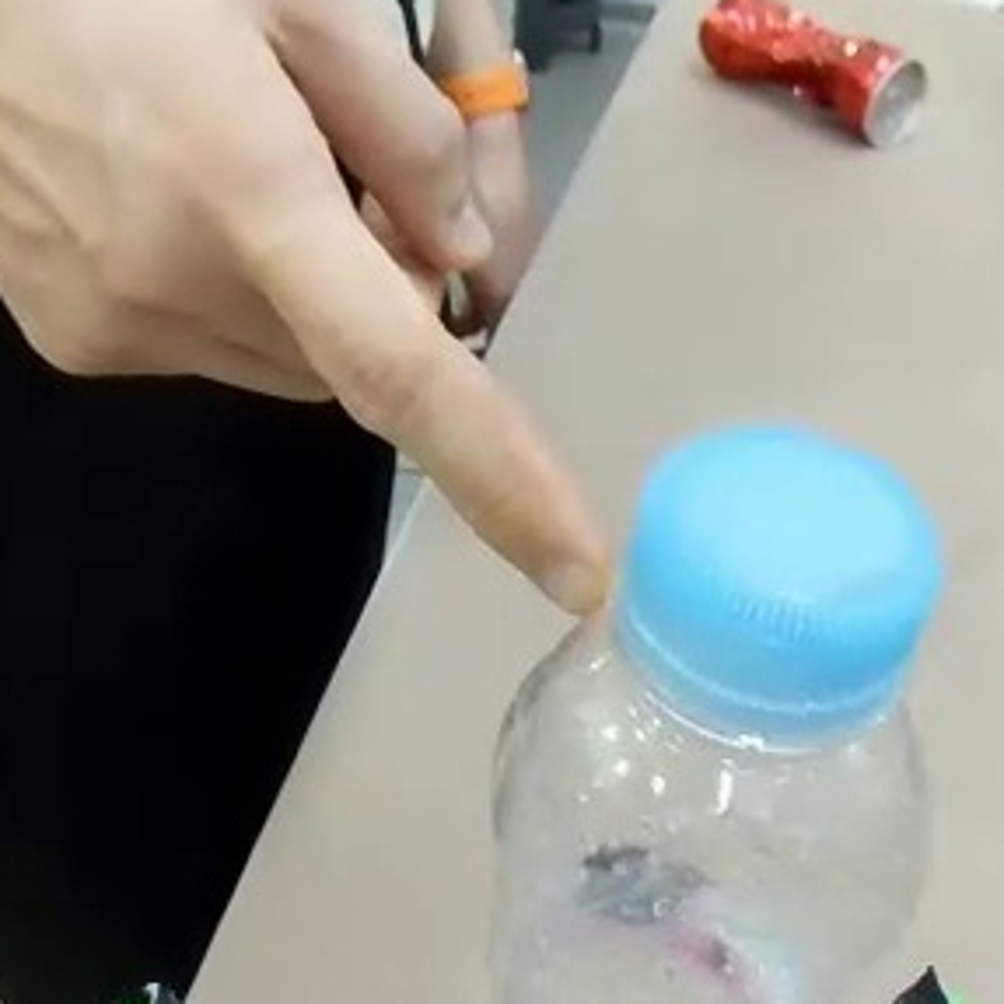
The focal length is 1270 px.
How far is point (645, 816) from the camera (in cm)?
13.8
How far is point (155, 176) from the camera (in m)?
0.19
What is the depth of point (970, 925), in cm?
28.5
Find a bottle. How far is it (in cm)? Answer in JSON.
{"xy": [711, 851], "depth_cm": 13.7}
